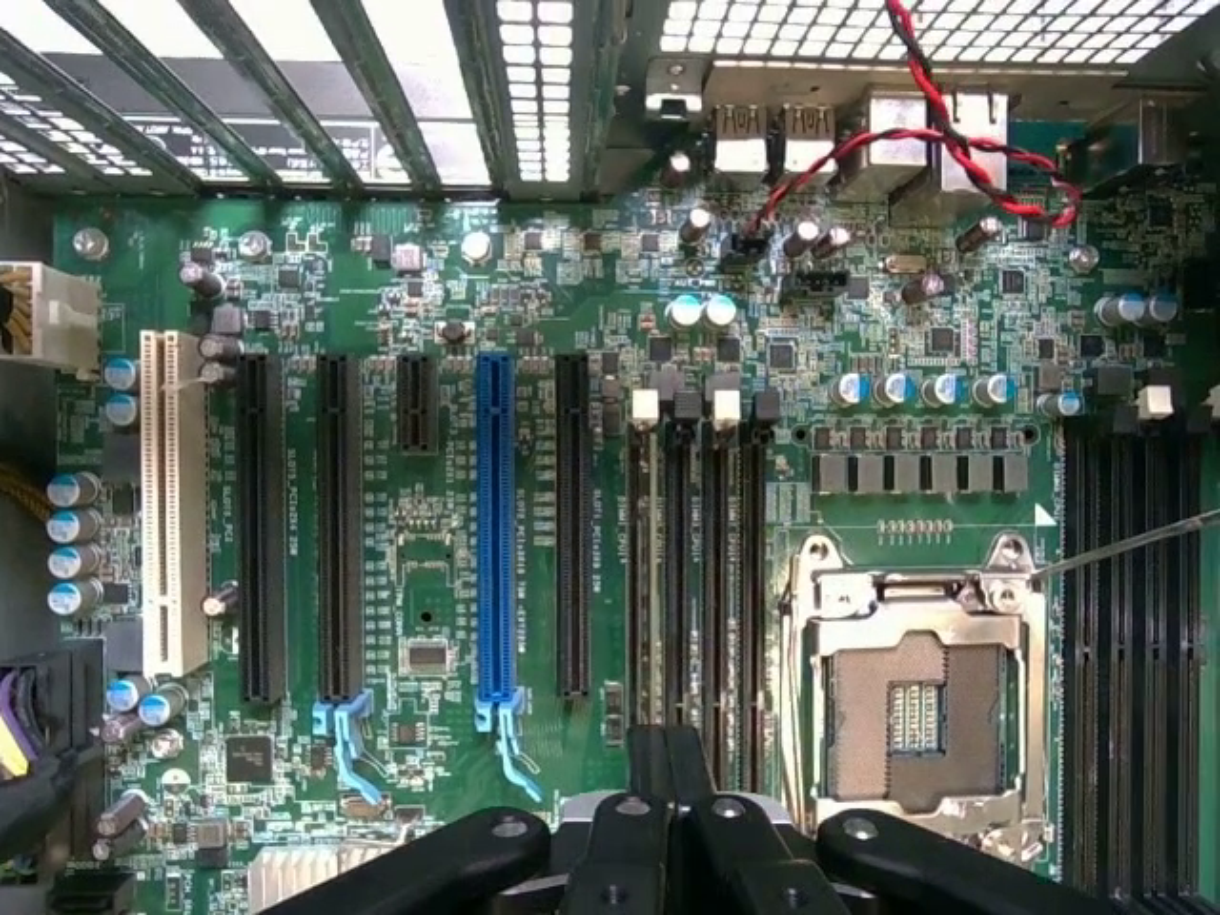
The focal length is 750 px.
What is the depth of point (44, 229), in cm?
19.5
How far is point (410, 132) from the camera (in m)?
0.164
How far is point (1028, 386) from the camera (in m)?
0.213
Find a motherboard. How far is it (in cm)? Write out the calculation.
Pixel: (485, 487)
Edge pixels: (79, 558), (1065, 536)
Span in the image = √((1065 - 79)² + (558 - 536)²) = 986 px
Real span ≈ 27.0 cm
Depth = focal length · real span / span in the image = 750 · 27.0 / 986 = 20.5 cm
